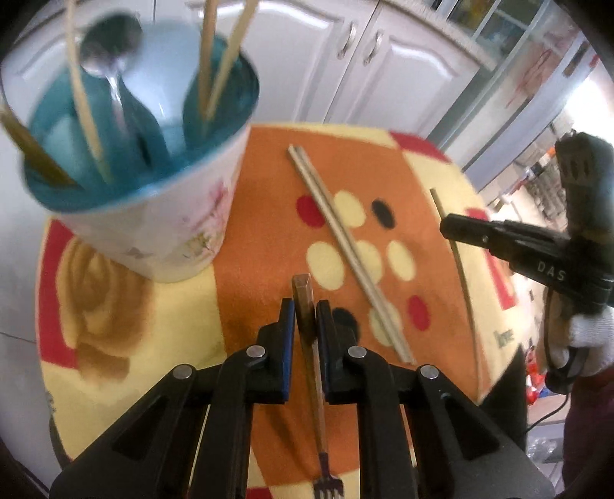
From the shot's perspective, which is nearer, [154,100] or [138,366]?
[154,100]

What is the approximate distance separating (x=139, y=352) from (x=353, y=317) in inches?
6.45

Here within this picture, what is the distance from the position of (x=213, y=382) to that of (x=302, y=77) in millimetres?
594

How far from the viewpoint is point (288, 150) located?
236 millimetres

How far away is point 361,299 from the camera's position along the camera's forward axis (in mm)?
188

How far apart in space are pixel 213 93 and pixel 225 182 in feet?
0.187

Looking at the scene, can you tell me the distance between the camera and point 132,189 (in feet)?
0.185

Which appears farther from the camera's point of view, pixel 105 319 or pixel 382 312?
pixel 382 312

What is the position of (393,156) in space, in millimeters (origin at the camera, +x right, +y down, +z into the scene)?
(125, -132, 292)

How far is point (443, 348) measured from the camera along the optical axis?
187 millimetres

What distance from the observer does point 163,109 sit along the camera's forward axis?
4.10 inches

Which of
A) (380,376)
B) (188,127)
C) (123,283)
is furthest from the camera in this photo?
(123,283)

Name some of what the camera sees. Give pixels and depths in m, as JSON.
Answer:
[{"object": "fork handle", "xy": [304, 307], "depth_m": 0.115}]

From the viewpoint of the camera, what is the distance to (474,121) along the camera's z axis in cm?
58.7

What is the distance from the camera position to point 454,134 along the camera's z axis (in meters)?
0.671

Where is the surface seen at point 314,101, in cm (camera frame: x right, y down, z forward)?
(2.7, -38.9, 52.7)

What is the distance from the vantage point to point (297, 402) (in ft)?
0.459

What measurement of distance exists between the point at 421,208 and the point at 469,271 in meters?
0.102
